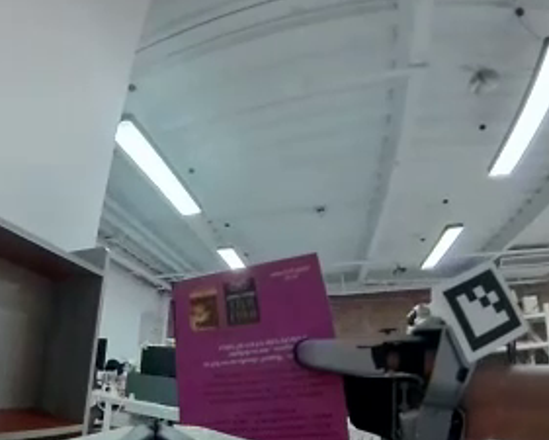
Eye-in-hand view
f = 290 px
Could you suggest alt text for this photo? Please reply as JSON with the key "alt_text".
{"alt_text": "A magenta book held up by a gripper in a room with a white ceiling and strip lights"}
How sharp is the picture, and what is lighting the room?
The picture is rather soft and blurry, and the room is lit by bright strip lights on the ceiling.
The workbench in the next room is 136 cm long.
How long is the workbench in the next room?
136 cm
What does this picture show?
It shows an upward-tilted view of a workspace with a magenta book, printed upside down in view, next to a gripper with a black-and-white square marker, under a white ceiling.
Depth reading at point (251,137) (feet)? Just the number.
8.3
